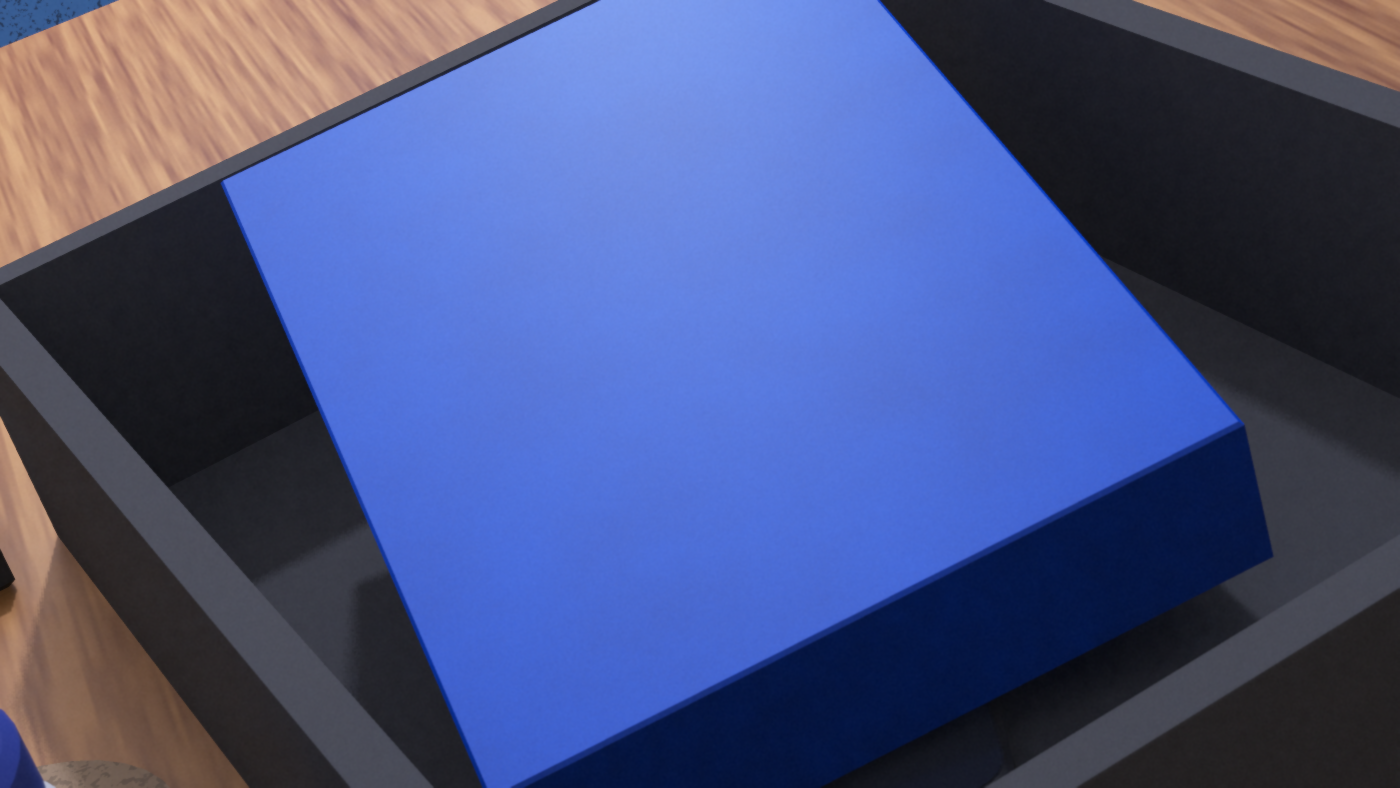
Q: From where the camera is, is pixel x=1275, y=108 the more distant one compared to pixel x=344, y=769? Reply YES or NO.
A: YES
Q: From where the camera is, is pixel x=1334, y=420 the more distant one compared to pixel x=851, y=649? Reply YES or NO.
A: YES
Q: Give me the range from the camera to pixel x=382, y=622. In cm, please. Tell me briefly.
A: Roughly 65.1 cm from the viewpoint.
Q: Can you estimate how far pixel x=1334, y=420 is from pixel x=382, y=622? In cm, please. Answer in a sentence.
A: It's about 22.2 cm.
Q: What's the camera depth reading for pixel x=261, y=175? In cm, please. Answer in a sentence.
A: Pixel x=261, y=175 sits about 66.3 cm away.
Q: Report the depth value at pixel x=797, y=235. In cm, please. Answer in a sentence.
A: It's 59.1 cm away.
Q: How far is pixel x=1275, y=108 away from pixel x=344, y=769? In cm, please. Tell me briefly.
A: ~25.5 cm
